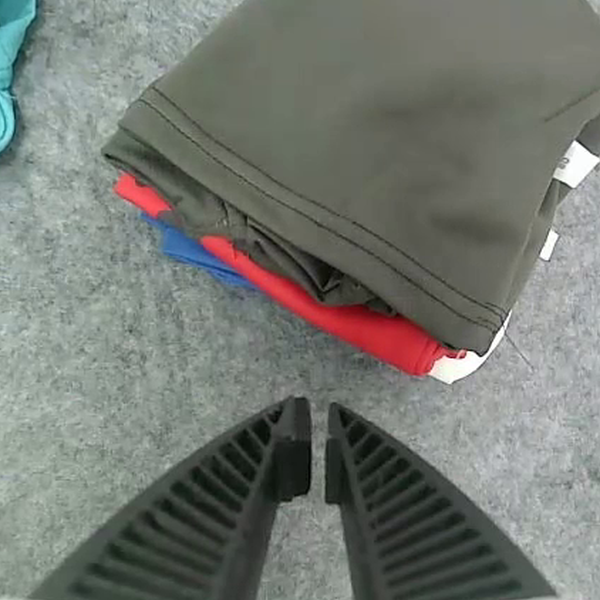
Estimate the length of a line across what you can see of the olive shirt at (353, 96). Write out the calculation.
Actual size ≈ 14.2 cm
Edges: (226, 18), (553, 219)
Apparent size = √((553 - 226)² + (219 - 18)²) = 384 px
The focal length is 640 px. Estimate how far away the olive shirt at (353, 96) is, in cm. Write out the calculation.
Depth = focal length × actual size / apparent size = 640 × 14.2 / 384 = 23.7 cm
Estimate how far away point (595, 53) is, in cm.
24.9
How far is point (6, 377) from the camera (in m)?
0.25
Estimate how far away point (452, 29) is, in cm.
24.4
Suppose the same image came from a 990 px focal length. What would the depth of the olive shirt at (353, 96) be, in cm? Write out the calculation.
Depth = focal length × actual size / apparent size = 990 × 14.2 / 384 = 36.6 cm
